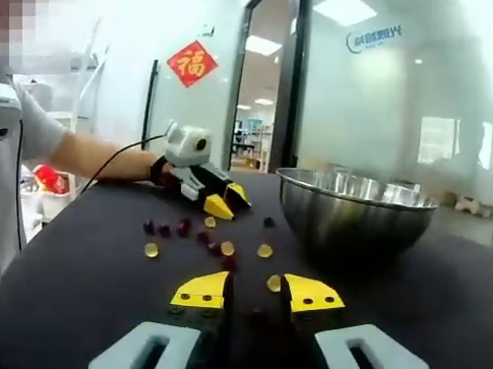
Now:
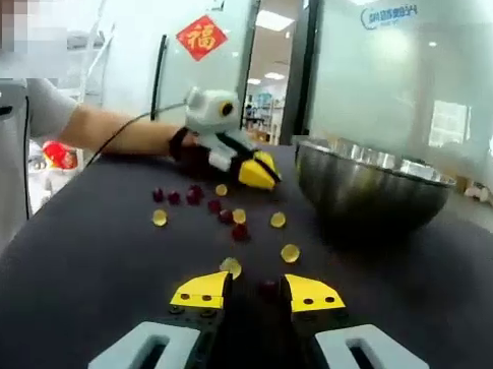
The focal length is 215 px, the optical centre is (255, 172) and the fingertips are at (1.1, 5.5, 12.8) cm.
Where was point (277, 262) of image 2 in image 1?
[264, 291]
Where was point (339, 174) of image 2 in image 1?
[321, 208]
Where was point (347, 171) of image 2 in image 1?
[328, 205]
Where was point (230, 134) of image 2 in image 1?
[204, 166]
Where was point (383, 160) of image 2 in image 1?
[367, 187]
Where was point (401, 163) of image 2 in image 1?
[385, 188]
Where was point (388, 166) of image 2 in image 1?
[371, 194]
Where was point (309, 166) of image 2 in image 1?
[293, 199]
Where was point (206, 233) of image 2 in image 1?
[197, 264]
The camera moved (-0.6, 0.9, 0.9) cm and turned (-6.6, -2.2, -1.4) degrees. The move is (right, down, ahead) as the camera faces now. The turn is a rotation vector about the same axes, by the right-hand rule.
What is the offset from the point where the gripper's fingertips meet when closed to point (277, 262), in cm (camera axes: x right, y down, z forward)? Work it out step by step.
In image 1: (264, 291)
Lens distortion: too large to triangulate
Estimated depth ≈ 16.1 cm
Right of the camera ≈ 1.8 cm
Down from the camera ≈ 7.2 cm
From the fingertips = (right, down, depth) − fingertips = (1.8, 7.2, 16.1) − (1.1, 5.5, 12.8) = (0.7, 1.7, 3.3) cm
Between the fingers? no
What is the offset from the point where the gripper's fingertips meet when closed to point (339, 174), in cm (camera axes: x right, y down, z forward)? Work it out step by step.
In image 1: (321, 208)
Lens distortion: too large to triangulate
Estimated depth ≈ 16.4 cm
Right of the camera ≈ 6.7 cm
Down from the camera ≈ 0.1 cm
From the fingertips = (right, down, depth) − fingertips = (6.7, 0.1, 16.4) − (1.1, 5.5, 12.8) = (5.6, -5.4, 3.6) cm
Between the fingers? no
